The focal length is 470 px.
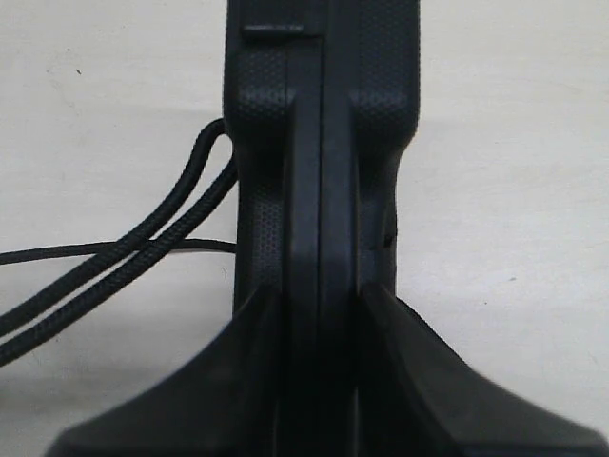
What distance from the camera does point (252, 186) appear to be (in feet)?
0.475

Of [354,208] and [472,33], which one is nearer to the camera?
[354,208]

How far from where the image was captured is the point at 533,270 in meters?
0.343

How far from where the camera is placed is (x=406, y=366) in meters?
0.078

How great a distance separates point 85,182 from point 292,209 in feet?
0.941

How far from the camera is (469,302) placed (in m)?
0.338

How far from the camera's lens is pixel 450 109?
0.370 metres

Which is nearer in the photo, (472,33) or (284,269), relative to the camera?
(284,269)

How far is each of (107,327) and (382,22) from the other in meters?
0.289

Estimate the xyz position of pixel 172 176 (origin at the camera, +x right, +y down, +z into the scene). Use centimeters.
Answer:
(-9.9, -2.5, 35.5)

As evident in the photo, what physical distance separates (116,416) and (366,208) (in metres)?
0.100

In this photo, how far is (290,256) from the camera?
4.56 inches

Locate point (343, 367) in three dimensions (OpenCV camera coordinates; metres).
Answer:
(0.009, 0.038, 0.113)

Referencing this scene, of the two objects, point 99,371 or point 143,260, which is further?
point 99,371

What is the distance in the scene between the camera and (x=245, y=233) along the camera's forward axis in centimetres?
14.3

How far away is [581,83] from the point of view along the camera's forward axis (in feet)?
1.232

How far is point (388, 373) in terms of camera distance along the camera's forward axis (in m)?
0.086

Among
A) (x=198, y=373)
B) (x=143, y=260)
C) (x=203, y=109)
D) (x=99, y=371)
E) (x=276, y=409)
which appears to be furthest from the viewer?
(x=203, y=109)

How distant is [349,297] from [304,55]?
0.211 ft

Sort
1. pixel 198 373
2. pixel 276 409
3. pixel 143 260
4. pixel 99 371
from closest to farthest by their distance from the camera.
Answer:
1. pixel 198 373
2. pixel 276 409
3. pixel 143 260
4. pixel 99 371

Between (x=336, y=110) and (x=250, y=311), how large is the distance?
0.185 feet

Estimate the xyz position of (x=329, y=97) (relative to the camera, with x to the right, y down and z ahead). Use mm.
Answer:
(7, -30, 123)

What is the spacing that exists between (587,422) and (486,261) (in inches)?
4.93
